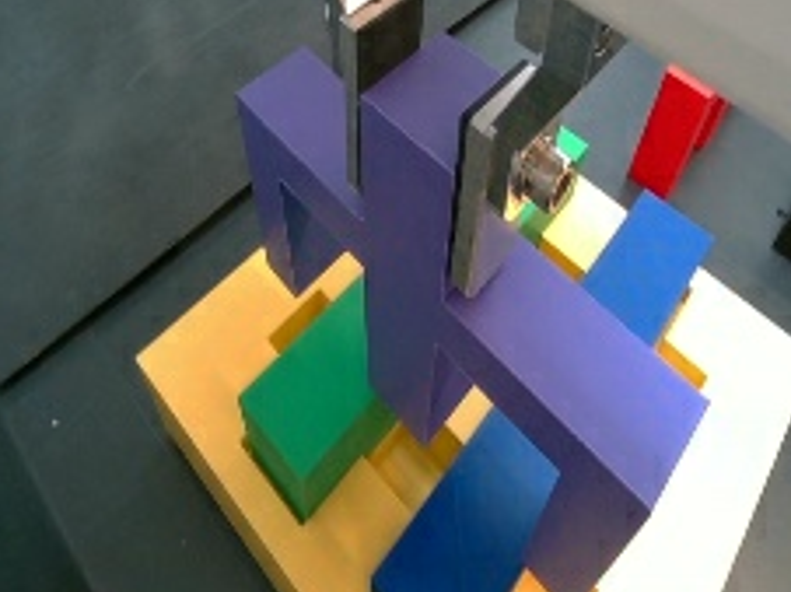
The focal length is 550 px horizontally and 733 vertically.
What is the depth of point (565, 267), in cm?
29.3
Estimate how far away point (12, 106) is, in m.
0.288
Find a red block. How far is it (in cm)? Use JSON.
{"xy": [687, 113], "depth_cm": 35.0}
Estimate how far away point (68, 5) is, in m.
0.302
